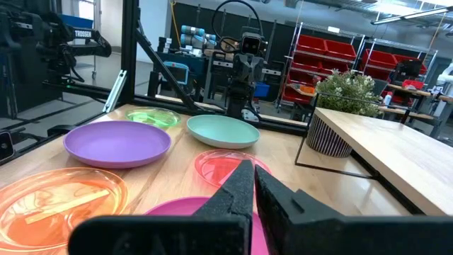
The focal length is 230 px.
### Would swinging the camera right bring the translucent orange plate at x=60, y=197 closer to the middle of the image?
No

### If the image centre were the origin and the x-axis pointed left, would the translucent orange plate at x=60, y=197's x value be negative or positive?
Positive

